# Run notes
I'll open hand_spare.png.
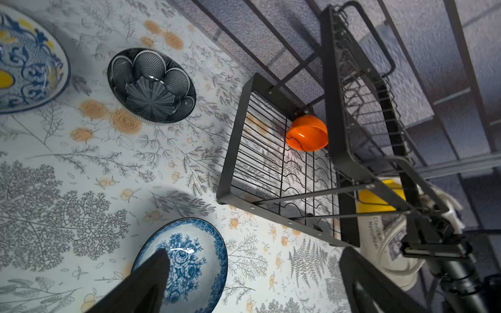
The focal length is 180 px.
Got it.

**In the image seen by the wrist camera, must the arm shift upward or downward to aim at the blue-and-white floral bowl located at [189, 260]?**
down

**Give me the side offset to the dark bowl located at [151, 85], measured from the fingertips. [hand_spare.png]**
left by 167 mm

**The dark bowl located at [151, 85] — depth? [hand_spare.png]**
290 mm

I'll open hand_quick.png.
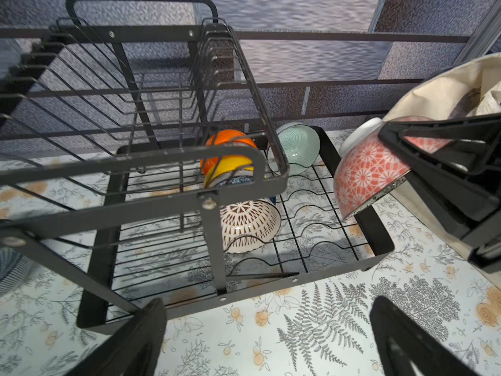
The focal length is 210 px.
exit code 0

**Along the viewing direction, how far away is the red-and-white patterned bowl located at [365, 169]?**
155 mm

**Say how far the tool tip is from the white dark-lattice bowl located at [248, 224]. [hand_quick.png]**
264 mm

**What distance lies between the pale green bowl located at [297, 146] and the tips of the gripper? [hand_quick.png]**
364 mm

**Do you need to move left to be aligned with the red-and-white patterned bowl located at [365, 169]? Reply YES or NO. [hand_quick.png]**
NO

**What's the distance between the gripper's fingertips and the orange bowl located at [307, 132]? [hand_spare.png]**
421 mm

